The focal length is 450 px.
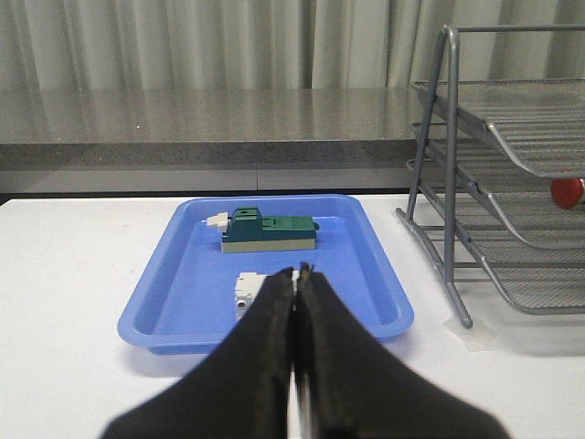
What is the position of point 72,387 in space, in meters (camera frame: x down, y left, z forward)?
(0.153, 0.180, 0.369)

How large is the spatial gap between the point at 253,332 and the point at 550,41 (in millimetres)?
1342

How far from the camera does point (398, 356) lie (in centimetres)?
39.6

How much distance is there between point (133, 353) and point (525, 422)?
32.2cm

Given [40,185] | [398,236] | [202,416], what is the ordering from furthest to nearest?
1. [40,185]
2. [398,236]
3. [202,416]

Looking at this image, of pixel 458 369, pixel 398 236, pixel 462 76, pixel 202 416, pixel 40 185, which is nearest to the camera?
pixel 202 416

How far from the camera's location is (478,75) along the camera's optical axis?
3.950 feet

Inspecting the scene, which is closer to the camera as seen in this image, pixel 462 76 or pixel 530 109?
pixel 530 109

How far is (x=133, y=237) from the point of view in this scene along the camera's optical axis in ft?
2.039

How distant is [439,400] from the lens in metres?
0.064

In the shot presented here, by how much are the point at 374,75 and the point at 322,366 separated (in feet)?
3.915

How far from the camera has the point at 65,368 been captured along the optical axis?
389 mm

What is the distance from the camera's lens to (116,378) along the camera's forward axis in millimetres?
378

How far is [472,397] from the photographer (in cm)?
35.1

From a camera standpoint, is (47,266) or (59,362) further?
(47,266)

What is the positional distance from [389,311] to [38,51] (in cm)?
116.8

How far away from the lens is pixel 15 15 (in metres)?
1.161

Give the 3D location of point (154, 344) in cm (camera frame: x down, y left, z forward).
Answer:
(11.9, 11.4, 37.1)

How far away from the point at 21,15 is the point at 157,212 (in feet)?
2.730

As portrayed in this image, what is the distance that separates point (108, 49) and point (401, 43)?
784 mm

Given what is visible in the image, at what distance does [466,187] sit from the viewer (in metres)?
0.443

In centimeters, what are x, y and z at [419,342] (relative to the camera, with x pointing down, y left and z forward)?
(13.1, -11.5, 41.2)

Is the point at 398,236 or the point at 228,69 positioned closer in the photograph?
the point at 398,236
